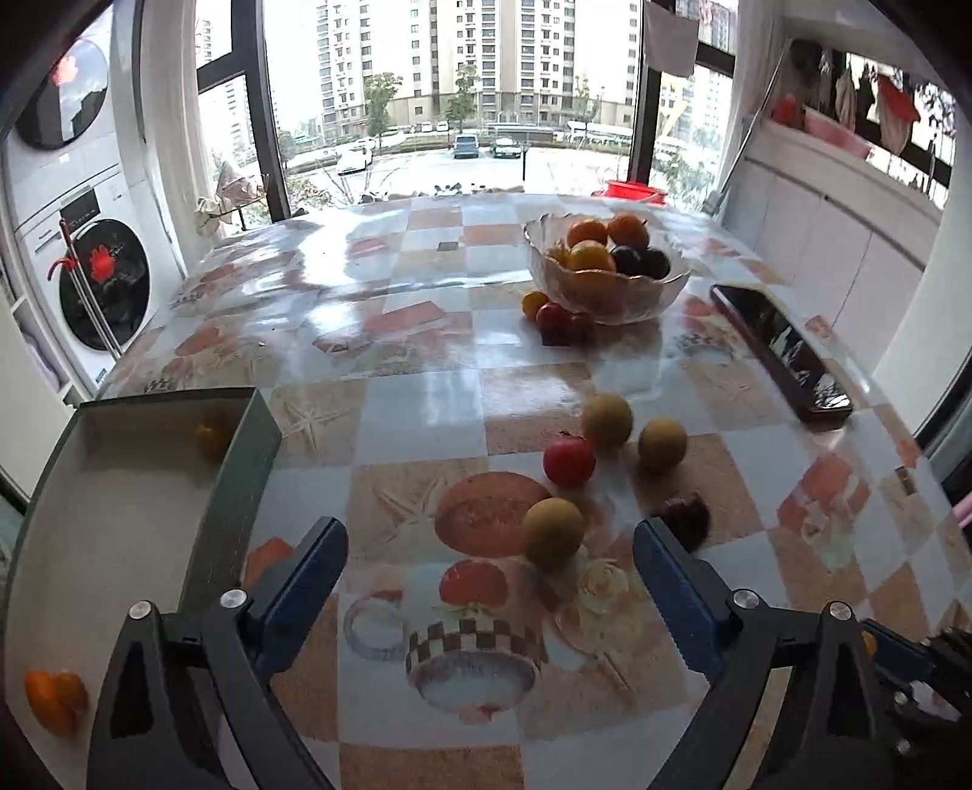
A shout from the camera bounces off each object. Which of the small orange fruit at (585,228) or the yellow-green fruit at (554,522) sends its echo back quicker?
=> The yellow-green fruit
Which statement about distance from the camera is true: the red tomato at (568,459) is nearer or the small orange fruit at (585,228) is nearer?
=> The red tomato is nearer
